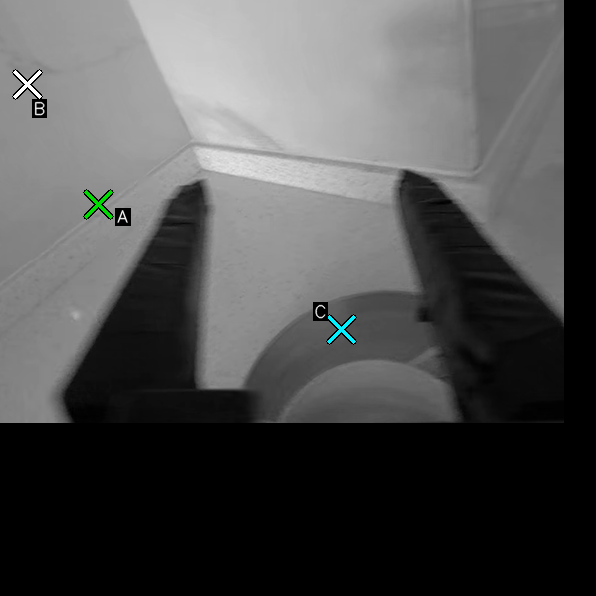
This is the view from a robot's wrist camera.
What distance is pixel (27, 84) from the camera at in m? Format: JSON {"estimate_m": 0.507}
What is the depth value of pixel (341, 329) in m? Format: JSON {"estimate_m": 0.348}
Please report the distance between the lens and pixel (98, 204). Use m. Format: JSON {"estimate_m": 0.603}
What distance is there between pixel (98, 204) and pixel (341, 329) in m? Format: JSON {"estimate_m": 0.420}
